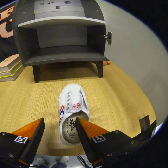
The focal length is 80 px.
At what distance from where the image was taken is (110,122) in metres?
0.198

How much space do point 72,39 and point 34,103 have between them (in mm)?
460

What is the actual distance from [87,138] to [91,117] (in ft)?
0.457

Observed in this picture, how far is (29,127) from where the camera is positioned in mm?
80

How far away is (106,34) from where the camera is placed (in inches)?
9.62

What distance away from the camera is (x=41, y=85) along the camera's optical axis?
0.294 meters

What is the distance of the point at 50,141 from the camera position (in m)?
0.134

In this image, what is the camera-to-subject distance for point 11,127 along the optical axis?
12.8cm

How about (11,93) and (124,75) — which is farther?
(124,75)

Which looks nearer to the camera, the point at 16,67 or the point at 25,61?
the point at 25,61

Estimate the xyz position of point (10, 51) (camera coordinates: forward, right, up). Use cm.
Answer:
(51.8, -76.5, 44.8)

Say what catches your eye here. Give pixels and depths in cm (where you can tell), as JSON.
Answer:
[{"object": "wooden table", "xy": [12, 105], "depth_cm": 19.3}, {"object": "metal hinge", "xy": [109, 37], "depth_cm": 24.3}, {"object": "dark grey shoe cabinet", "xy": [60, 57], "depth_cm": 25.8}, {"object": "white canvas shoe", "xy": [74, 98]}]

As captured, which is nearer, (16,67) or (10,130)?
(10,130)

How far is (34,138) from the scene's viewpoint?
6.1 cm

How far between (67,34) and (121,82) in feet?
1.397

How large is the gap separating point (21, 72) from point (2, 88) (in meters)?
0.174

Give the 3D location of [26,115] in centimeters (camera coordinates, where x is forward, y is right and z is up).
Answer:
(18.1, -17.6, -11.5)

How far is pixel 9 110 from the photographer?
174 millimetres
